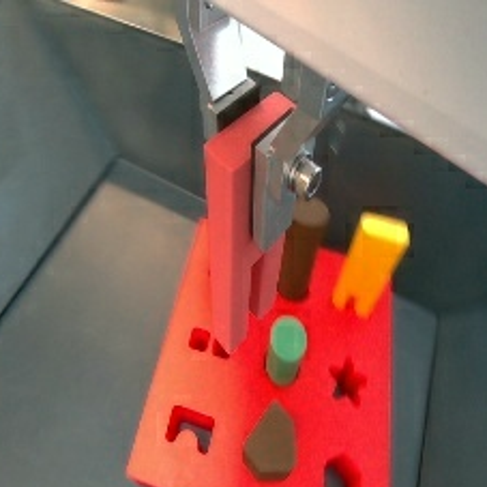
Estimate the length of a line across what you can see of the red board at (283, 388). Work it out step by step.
Actual size ≈ 22.9 cm
Opposite edges: (161, 353), (389, 420)
Apparent size = √((389 - 161)² + (420 - 353)²) = 238 px
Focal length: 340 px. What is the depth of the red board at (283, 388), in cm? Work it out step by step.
Depth = focal length × actual size / apparent size = 340 × 22.9 / 238 = 32.7 cm
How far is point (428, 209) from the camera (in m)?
0.361
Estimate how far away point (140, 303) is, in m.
0.423
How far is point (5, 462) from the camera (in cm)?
34.6
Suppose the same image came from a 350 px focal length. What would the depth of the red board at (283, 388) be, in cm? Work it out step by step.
Depth = focal length × actual size / apparent size = 350 × 22.9 / 238 = 33.7 cm
